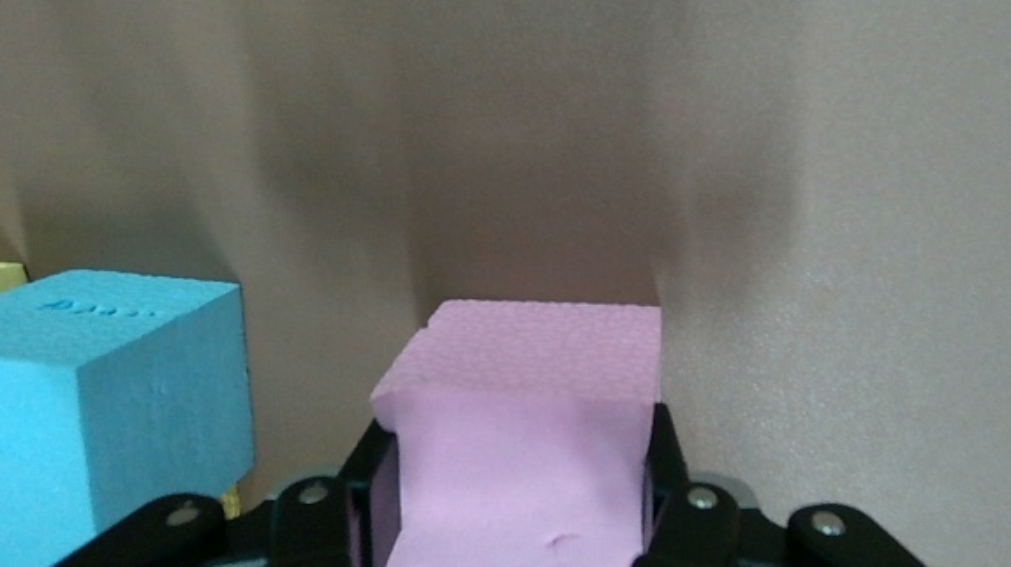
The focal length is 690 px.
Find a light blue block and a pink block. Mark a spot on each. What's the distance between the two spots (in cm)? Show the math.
Light blue block: pixel (124, 365), depth ≈ 16.2 cm
Pink block: pixel (518, 404), depth ≈ 13.0 cm
Offset in the image plane ≈ 9.7 cm
Depth offset = 16.2 − 13.0 = 3.2 cm
Straight-line distance = √(offset in the image plane² + depth offset²) = √(9.7² + 3.2²) = 10.2 cm
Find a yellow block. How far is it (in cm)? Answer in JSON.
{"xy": [13, 273], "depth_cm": 21.3}
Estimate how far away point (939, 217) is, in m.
0.168
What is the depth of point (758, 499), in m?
0.190
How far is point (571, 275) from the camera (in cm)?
18.6
